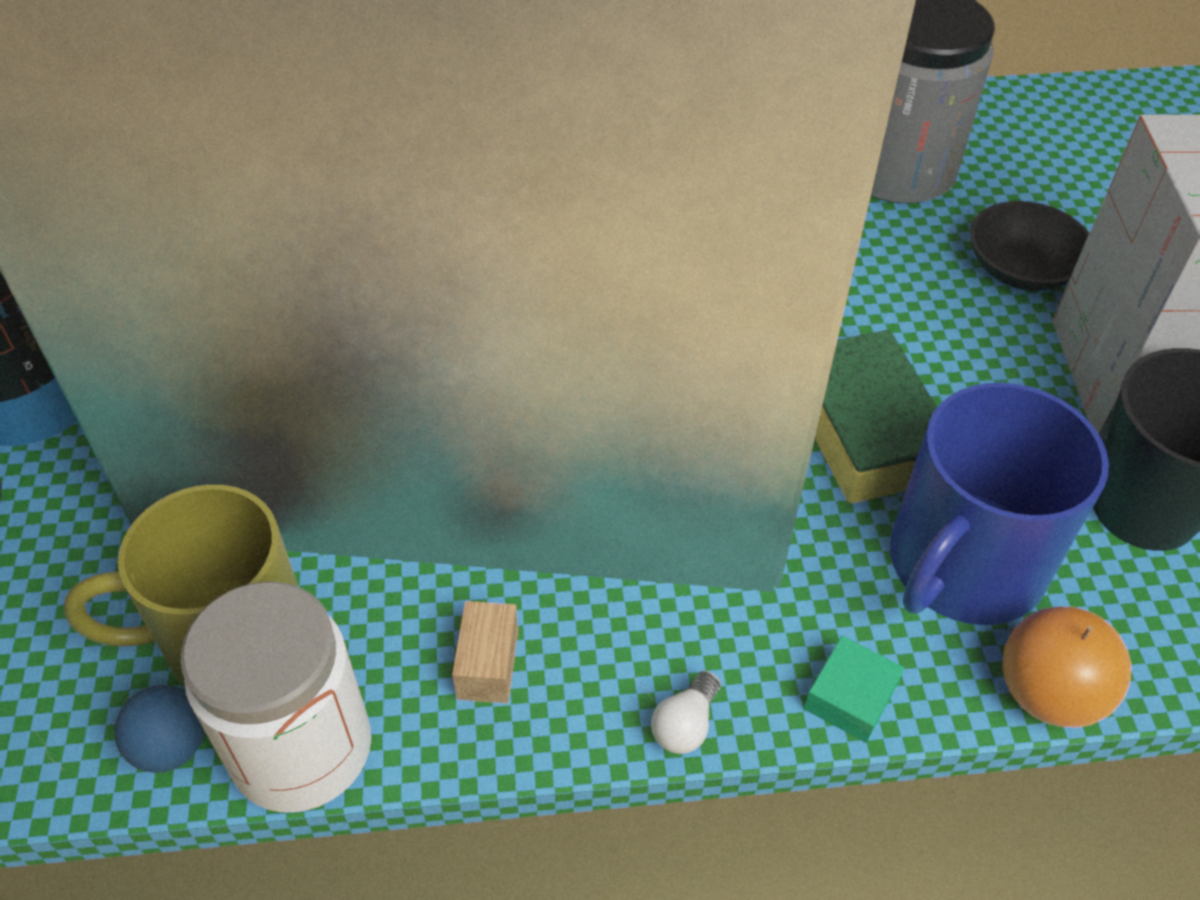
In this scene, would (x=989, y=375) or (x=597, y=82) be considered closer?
(x=597, y=82)

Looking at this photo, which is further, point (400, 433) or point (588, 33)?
point (400, 433)

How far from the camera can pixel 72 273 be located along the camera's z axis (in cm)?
53.4

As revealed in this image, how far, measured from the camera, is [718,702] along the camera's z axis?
0.637m

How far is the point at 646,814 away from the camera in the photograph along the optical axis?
124.6 centimetres

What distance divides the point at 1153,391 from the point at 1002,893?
2.294 ft

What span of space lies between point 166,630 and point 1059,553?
0.453 metres

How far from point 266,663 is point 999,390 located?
402mm

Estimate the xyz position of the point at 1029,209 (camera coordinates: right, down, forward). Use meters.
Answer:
(0.307, -0.172, 0.857)

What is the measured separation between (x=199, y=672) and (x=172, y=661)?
10.1 centimetres

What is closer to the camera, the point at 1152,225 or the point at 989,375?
the point at 1152,225

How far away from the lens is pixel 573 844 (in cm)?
122.6

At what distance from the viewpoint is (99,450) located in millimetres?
637

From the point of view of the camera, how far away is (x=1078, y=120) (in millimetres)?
961

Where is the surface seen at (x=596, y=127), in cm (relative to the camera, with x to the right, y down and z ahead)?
(-0.1, -12.0, 44.7)

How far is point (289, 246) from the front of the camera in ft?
1.670

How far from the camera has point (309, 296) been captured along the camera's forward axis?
1.743 ft
